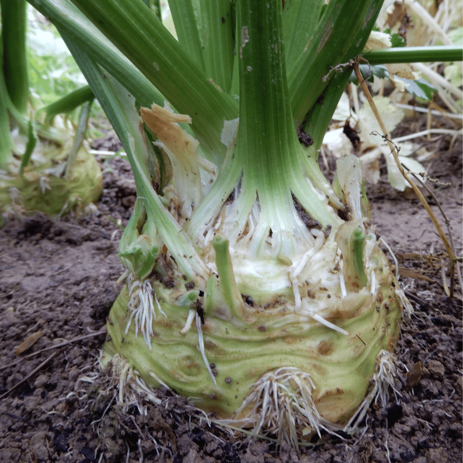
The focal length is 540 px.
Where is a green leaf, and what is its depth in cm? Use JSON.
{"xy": [419, 88], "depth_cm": 28.6}
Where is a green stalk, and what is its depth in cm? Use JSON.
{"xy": [139, 161], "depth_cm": 23.1}
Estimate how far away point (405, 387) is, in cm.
22.6
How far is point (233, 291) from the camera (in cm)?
20.2
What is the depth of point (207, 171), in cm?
23.9
